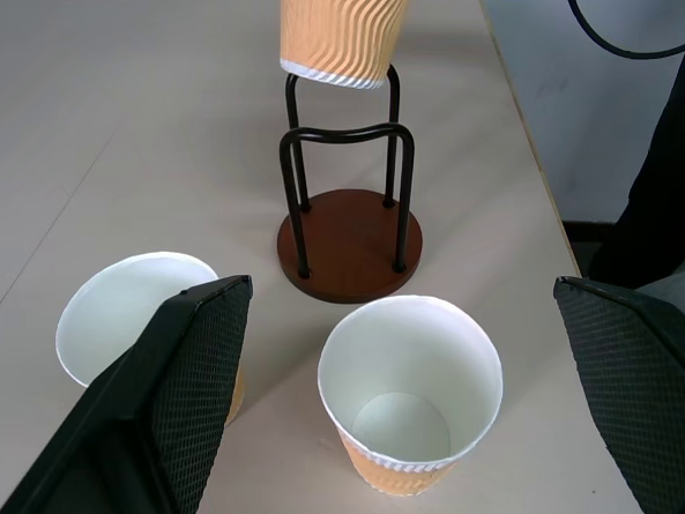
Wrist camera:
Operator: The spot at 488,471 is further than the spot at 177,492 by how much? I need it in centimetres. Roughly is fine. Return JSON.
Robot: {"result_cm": 17}
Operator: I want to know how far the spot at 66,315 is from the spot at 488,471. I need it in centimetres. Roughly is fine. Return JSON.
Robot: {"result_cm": 22}
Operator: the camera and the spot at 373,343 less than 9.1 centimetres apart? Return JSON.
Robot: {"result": false}
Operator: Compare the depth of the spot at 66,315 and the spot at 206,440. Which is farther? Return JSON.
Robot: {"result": "spot at 66,315"}
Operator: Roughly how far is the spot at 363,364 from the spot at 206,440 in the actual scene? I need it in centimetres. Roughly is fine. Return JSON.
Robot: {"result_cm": 15}
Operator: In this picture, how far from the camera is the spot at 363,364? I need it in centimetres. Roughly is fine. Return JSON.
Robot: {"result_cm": 22}
